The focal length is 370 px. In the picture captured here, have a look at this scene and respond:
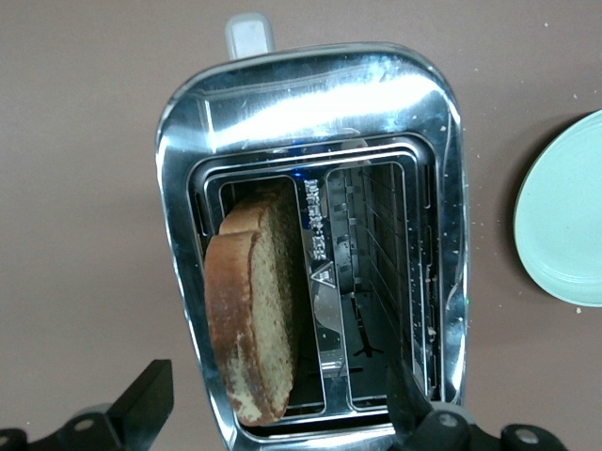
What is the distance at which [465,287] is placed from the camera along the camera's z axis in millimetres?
192

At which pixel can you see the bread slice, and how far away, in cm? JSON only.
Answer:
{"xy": [259, 301], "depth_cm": 15.9}

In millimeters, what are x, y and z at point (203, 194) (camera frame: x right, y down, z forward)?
(-48, -17, 176)

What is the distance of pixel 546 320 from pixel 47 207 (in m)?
0.54

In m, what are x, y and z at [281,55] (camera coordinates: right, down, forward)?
(-0.010, -0.078, 0.163)

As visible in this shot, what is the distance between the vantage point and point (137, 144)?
0.34 m

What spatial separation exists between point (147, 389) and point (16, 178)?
13.24 inches

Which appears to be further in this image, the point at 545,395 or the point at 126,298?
the point at 545,395

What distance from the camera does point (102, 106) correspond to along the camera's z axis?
335 mm

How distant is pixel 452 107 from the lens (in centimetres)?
16.7

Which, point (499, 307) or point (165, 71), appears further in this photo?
point (499, 307)

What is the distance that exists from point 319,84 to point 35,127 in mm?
316

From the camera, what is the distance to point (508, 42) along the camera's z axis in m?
0.33

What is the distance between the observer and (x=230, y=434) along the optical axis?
0.21 metres

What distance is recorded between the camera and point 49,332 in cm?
39.7

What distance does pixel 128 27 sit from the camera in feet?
1.04

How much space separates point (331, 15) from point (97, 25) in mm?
206

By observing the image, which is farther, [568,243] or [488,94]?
[568,243]
